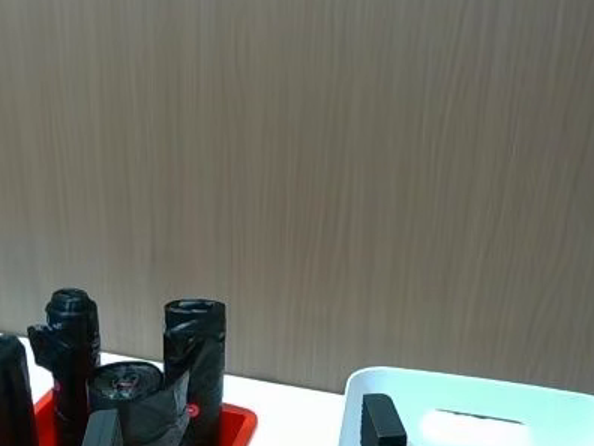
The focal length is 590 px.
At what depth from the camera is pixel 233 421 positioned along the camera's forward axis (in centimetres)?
46.3

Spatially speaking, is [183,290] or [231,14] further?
[183,290]

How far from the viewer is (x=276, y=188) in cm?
58.7

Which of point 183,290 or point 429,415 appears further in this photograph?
point 183,290

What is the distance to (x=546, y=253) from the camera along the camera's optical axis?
552 mm

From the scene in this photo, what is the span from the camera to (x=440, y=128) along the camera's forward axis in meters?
0.540

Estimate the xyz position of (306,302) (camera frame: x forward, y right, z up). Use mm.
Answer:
(614, 9, -82)

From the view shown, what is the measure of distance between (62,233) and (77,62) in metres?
0.193

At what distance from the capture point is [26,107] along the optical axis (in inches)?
24.35

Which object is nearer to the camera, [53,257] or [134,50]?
[134,50]

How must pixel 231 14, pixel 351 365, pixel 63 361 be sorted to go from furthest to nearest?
pixel 351 365
pixel 231 14
pixel 63 361

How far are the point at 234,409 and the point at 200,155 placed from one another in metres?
0.256

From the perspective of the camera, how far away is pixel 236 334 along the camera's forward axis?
0.642 metres

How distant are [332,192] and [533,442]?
26.7 centimetres

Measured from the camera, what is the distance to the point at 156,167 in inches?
23.88

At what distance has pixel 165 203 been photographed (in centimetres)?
61.5

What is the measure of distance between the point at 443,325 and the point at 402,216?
11.5 centimetres

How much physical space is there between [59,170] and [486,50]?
444 millimetres

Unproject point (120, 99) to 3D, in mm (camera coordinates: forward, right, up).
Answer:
(594, -182, 127)

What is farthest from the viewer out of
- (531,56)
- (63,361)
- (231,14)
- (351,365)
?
(351,365)

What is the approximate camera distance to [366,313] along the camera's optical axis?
1.982 ft

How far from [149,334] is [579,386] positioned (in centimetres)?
44.2

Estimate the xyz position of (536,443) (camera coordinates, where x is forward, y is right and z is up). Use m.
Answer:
(0.451, 0.175, -0.162)
